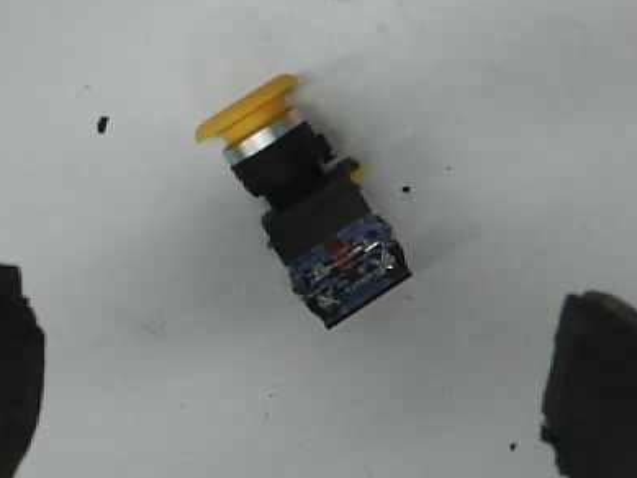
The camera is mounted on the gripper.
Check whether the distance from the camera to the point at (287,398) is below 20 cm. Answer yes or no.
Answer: No.
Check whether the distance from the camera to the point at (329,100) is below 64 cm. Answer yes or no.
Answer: Yes.
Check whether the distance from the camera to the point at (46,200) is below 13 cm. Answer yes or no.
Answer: No.
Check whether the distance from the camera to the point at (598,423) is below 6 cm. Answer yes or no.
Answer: No.
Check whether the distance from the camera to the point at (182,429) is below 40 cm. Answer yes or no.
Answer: Yes.
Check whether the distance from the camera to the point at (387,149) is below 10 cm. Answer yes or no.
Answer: No.
